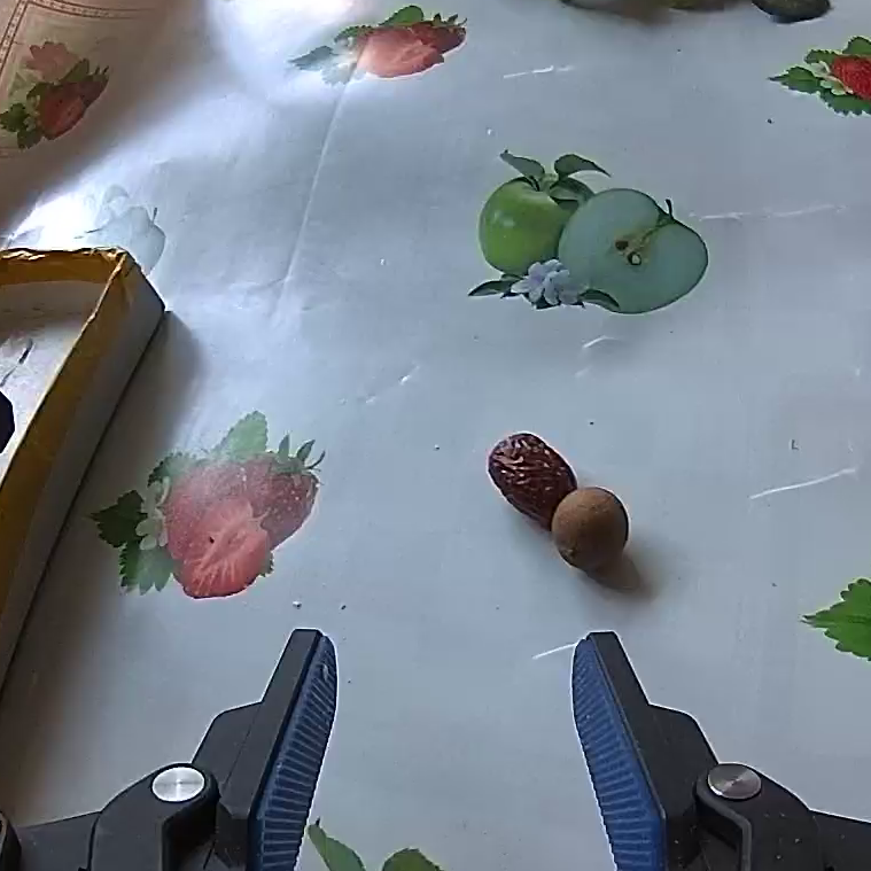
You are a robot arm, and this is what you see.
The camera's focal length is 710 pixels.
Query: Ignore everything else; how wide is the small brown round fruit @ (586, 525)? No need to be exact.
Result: about 0.02 metres
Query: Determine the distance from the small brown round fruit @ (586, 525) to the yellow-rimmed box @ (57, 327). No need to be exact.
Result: about 0.29 metres
